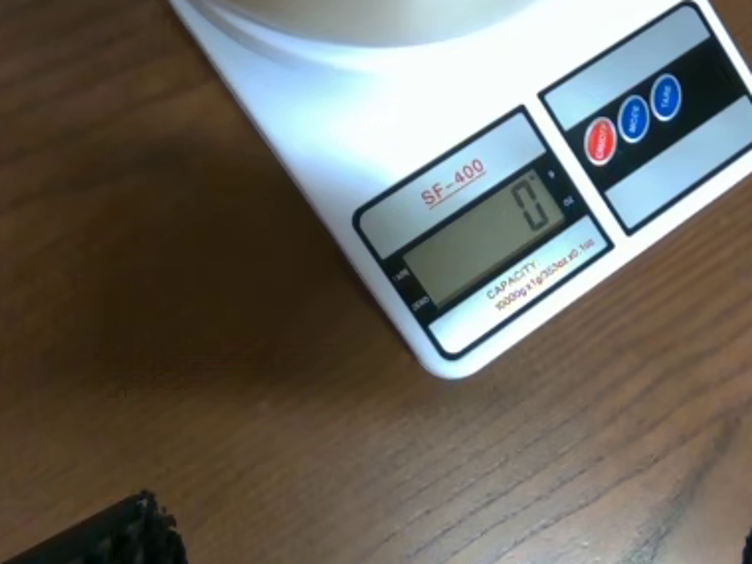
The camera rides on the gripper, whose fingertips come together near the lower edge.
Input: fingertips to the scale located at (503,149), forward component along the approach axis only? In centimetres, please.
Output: 13.6 centimetres
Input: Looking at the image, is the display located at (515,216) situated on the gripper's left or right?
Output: Right
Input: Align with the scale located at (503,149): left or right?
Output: Right
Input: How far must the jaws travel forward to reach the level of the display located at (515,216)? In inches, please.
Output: 5.0 inches
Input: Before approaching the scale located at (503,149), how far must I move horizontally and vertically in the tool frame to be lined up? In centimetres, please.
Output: Right by 1.2 centimetres, then up by 3.0 centimetres
